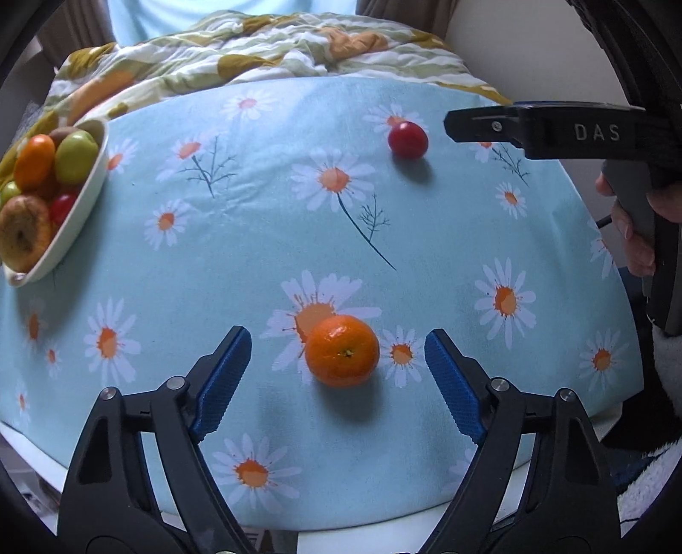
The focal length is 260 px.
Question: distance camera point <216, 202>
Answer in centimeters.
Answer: 17.1 cm.

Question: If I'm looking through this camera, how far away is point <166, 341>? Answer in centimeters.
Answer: 13.3 cm.

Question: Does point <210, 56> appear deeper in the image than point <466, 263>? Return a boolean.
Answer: True

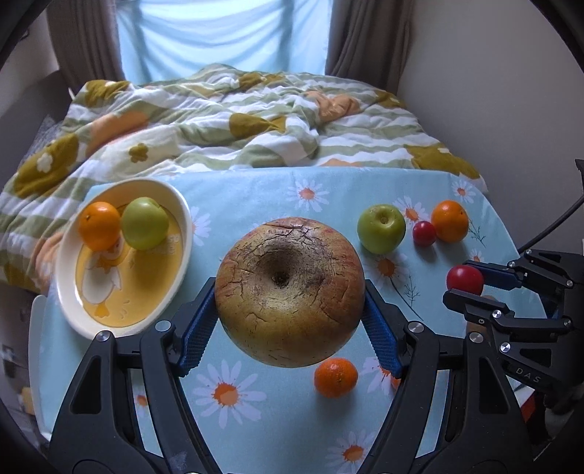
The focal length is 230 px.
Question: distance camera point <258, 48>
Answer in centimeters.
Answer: 99.4 cm.

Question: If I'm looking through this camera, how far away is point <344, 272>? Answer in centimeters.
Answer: 8.7 cm.

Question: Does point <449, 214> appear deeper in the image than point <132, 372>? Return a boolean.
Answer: True

